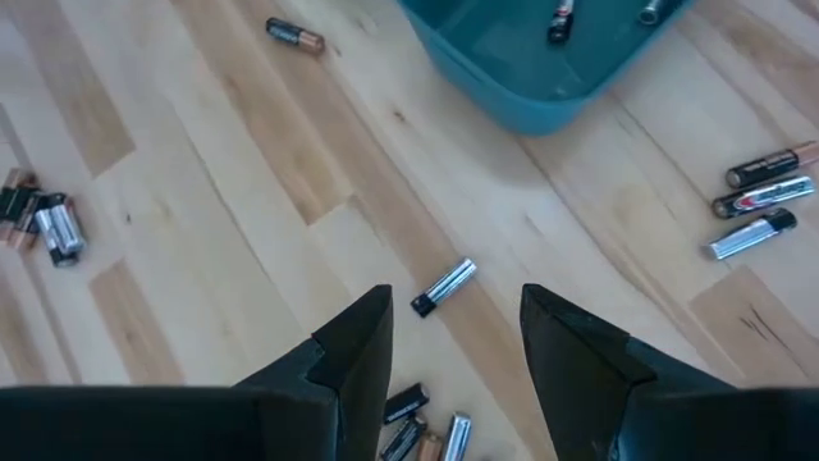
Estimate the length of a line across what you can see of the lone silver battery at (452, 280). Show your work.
Actual size ≈ 4.9 cm
Edge pixels: (416, 310), (474, 263)
Size in the image = √((474 − 416)² + (310 − 263)²) = 75 px
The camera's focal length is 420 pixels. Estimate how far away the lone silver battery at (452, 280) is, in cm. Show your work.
Depth = focal length × actual size ÷ size in the image = 420 × 4.9 ÷ 75 = 27.4 cm
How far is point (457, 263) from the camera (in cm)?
28.3
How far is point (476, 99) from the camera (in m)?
0.275
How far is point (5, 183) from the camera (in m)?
0.347
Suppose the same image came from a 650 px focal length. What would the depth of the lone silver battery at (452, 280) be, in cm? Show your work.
Depth = focal length × actual size ÷ size in the image = 650 × 4.9 ÷ 75 = 42.5 cm
